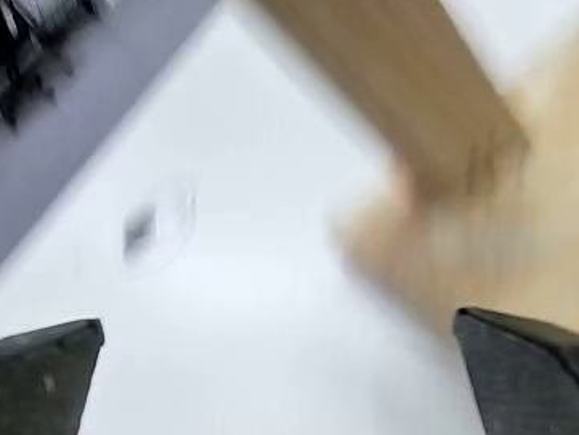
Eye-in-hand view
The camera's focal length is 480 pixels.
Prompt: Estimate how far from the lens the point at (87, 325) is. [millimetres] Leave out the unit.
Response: 88

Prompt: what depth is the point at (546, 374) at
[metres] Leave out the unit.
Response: 0.07

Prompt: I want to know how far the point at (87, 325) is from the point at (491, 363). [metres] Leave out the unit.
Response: 0.07

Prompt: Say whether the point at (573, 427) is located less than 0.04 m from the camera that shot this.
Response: no

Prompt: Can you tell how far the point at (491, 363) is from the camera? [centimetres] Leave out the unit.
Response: 8

